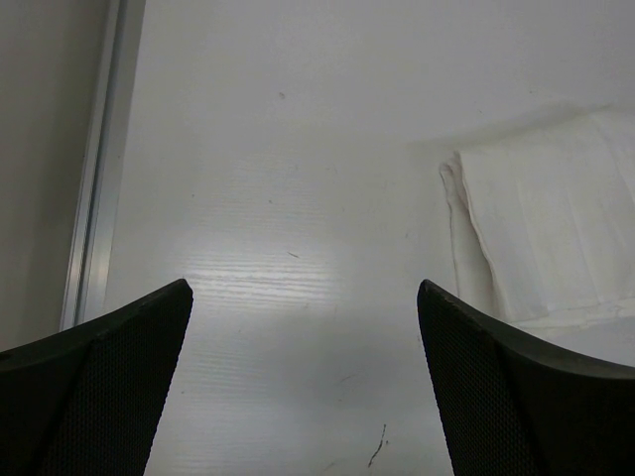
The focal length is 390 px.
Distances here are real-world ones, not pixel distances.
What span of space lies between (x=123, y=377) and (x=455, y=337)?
3.40 inches

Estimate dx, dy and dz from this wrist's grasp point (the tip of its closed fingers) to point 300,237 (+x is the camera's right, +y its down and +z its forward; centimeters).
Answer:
(-1.1, -2.1, 23.2)

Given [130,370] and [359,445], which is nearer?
[130,370]

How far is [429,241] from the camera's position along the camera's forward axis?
1.276 ft

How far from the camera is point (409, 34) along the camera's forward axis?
0.426 metres

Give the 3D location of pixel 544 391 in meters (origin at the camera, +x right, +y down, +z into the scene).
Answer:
(0.037, 0.025, 0.064)

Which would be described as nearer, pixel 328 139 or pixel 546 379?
pixel 546 379

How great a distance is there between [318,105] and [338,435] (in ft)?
1.062

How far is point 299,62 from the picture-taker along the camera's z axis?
0.412 metres

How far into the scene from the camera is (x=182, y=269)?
0.370 meters

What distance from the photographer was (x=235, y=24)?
41.5 cm

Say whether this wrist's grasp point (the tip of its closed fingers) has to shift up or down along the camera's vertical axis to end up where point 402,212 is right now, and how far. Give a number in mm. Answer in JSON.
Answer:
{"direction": "up", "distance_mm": 46}

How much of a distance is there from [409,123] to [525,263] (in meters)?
0.180

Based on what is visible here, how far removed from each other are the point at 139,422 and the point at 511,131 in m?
0.435

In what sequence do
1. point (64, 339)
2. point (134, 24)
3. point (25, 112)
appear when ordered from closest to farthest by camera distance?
point (64, 339)
point (25, 112)
point (134, 24)

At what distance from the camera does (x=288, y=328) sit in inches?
14.45

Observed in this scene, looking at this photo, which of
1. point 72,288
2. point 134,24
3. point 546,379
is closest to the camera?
point 546,379

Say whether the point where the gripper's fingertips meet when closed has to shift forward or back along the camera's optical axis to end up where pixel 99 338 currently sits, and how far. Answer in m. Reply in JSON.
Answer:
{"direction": "back", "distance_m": 0.062}

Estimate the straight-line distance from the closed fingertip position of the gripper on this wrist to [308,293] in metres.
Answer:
0.226

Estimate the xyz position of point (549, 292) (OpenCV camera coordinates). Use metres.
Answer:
(0.210, 0.046, 0.350)

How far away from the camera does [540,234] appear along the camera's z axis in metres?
0.351

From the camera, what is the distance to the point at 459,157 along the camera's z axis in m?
0.361

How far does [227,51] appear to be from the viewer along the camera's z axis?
40.9 centimetres

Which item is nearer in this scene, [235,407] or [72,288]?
[235,407]

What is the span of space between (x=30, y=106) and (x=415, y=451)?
474 mm

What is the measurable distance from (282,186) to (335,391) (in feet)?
0.663

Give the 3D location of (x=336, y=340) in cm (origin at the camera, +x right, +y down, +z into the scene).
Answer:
(1.8, 9.3, 36.8)
